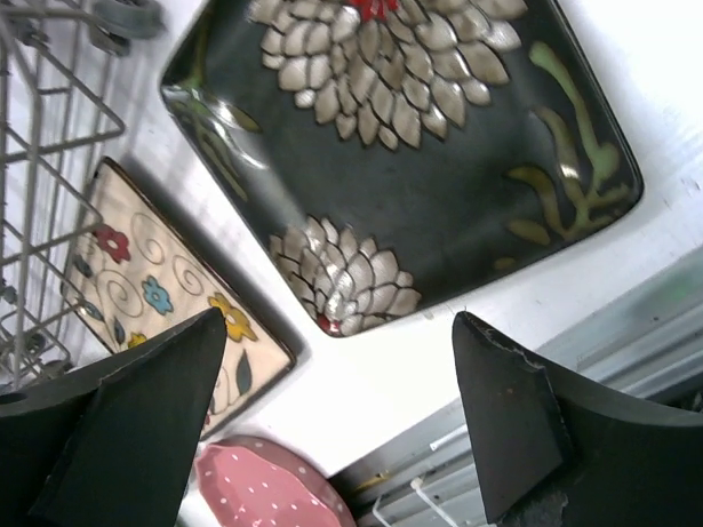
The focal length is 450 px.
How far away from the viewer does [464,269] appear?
0.744 ft

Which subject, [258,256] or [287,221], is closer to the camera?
[287,221]

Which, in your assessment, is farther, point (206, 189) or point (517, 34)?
point (206, 189)

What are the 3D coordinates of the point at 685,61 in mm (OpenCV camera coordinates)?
(125, -76, 166)

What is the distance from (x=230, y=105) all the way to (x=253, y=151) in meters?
0.028

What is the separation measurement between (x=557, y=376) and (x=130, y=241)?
0.363 metres

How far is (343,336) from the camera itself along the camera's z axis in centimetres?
27.4

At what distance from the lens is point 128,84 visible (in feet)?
1.017

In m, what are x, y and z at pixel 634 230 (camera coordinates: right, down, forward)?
(0.127, -0.015, 0.197)

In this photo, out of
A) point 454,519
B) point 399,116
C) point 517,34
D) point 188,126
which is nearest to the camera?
point 517,34

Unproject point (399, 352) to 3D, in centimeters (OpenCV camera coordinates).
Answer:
(3.2, 5.9, 29.5)

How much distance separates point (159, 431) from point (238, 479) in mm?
413

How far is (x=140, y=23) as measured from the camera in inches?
10.07

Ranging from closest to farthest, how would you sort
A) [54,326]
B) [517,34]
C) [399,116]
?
[517,34]
[399,116]
[54,326]

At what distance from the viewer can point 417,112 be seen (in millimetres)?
214

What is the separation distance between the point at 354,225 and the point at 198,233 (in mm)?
144

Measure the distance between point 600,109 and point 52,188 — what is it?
42.2 cm

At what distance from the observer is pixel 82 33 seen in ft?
1.007

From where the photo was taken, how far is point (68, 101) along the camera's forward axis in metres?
0.322

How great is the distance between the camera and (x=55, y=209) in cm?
40.6

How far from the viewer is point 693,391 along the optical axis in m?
0.208

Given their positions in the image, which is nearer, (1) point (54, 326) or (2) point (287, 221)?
(2) point (287, 221)

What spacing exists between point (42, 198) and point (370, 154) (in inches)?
13.23
